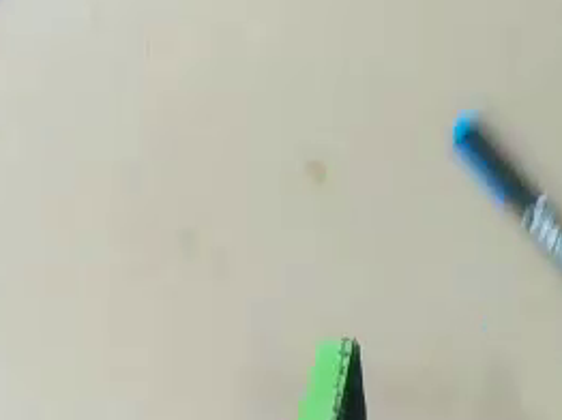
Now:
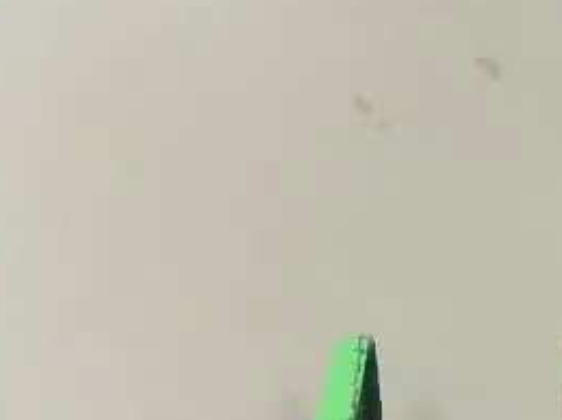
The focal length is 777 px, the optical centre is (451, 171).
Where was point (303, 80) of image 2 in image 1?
[135, 230]
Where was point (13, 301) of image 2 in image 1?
out of view
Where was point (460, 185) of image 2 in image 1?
[308, 313]
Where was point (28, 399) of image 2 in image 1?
out of view
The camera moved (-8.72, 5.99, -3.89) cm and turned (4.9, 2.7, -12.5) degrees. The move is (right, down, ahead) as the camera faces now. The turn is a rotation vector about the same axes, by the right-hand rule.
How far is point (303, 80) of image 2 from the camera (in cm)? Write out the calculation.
Match in image 1: (135, 230)
Lens distortion: too large to triangulate
Estimated depth ~ 33.9 cm
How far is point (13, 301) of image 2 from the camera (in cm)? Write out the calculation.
Match in image 1: out of view, so can't triangulate
Estimated depth ~ 30.4 cm
